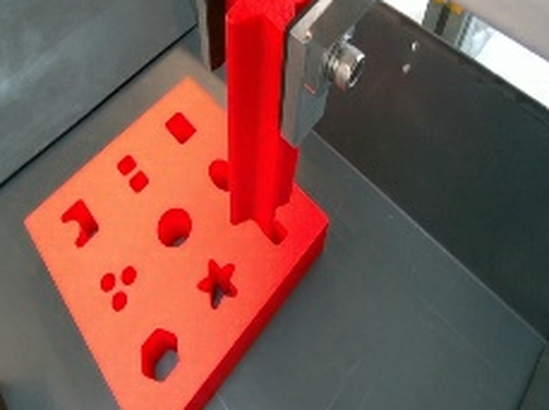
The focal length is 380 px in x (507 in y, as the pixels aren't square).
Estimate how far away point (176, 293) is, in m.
0.35
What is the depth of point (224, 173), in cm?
43.1
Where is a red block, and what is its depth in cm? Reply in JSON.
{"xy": [142, 248], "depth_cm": 37.4}
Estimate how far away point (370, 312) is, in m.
0.38
